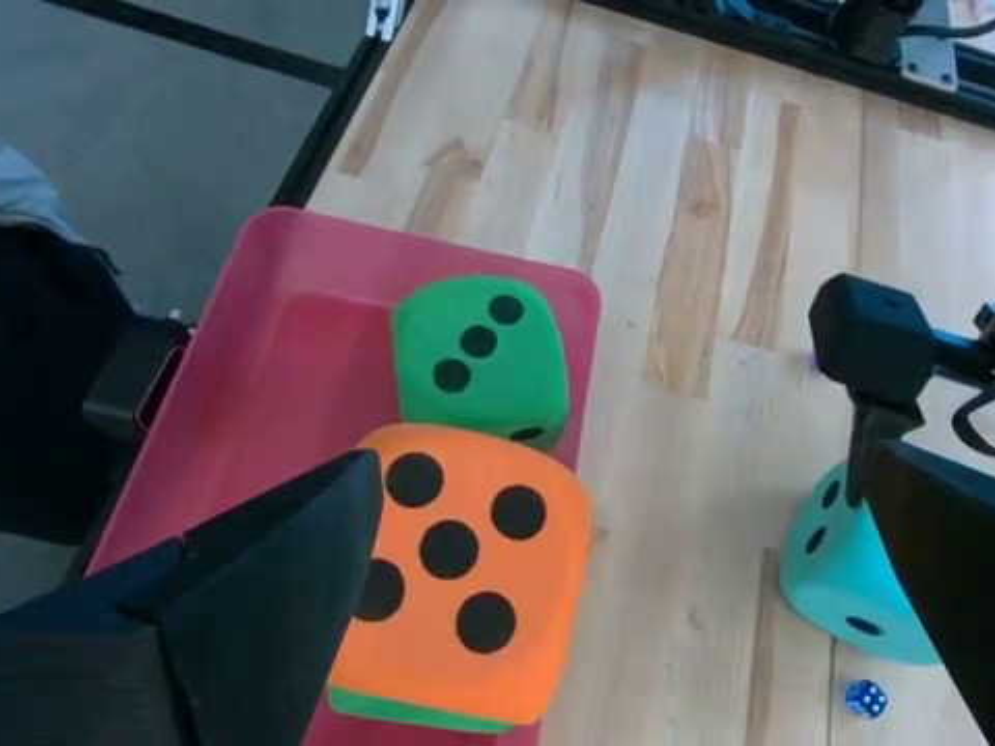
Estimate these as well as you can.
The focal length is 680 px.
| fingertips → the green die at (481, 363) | 0.208m. |
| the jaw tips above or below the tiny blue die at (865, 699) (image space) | Above. |
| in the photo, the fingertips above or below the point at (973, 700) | Above. |
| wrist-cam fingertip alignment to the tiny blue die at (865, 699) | 0.139m to the right, 0.227m down. |
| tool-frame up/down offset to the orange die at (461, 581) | 0.068m down. |
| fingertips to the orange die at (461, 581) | 0.103m. |
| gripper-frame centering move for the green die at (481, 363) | 0.054m to the left, 0.050m down. |
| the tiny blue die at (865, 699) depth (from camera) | 0.348m. |
